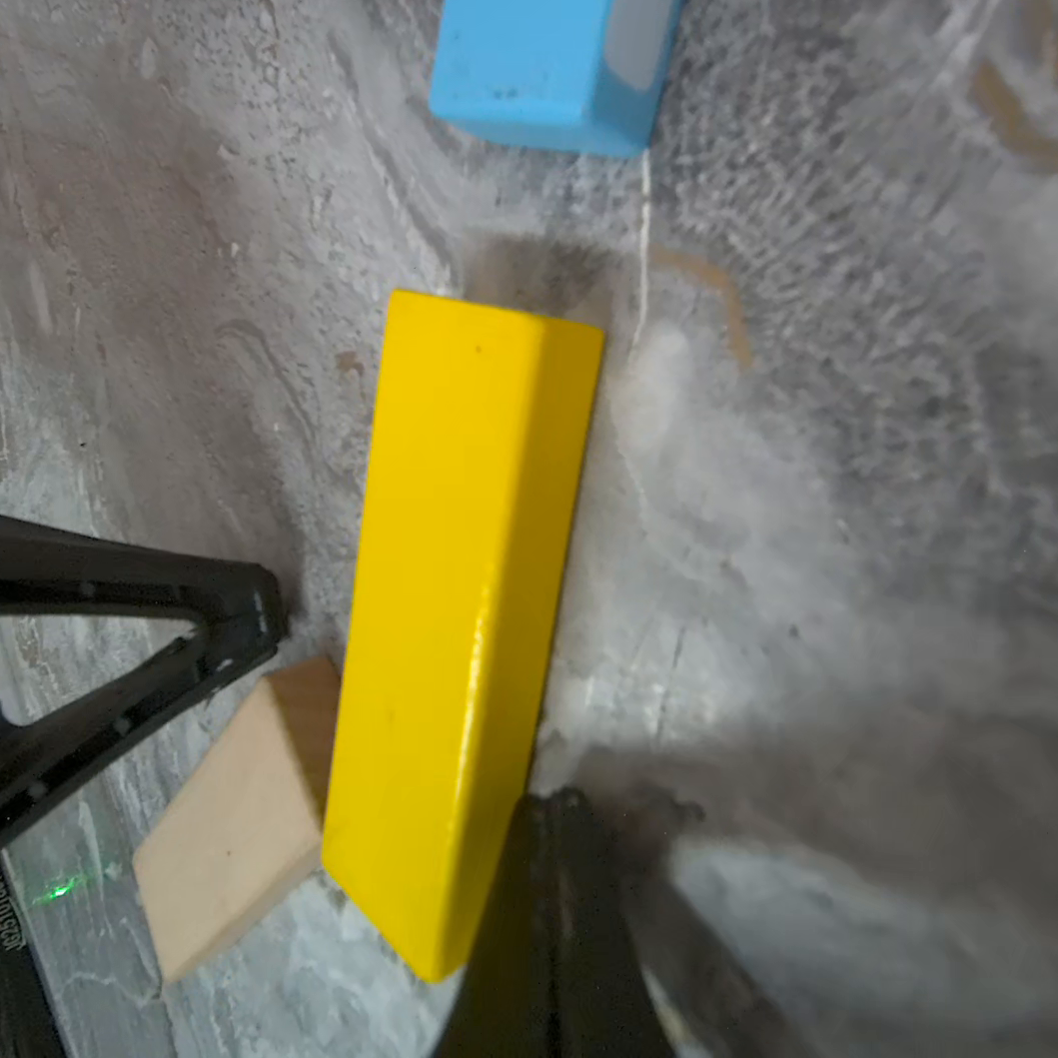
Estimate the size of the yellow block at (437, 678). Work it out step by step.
Real size ≈ 8.3 cm
Opposite edges: (394, 946), (498, 309)
Apparent size = √((498 - 394)² + (946 - 309)²) = 645 px
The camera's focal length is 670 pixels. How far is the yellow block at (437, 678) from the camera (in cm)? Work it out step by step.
Distance = focal length · real size / apparent size = 670 · 8.3 / 645 = 8.6 cm
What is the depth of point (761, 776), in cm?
7.9
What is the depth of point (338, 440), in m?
0.13
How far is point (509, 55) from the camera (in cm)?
8.0
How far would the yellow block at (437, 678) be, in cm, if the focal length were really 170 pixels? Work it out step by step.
Distance = focal length · real size / apparent size = 170 · 8.3 / 645 = 2.2 cm
